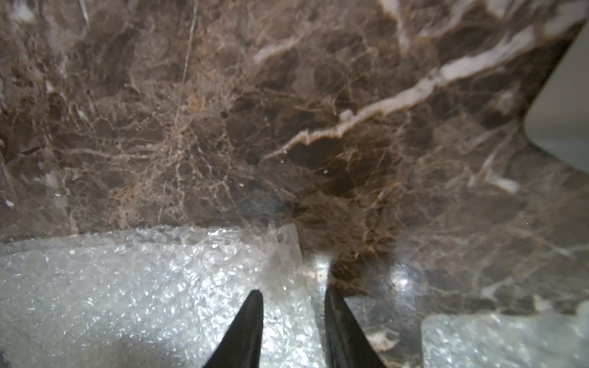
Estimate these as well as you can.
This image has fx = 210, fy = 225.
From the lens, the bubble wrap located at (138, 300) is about 13.4 cm away.
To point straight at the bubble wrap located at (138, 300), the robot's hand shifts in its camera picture down.
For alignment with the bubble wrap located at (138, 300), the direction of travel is left.
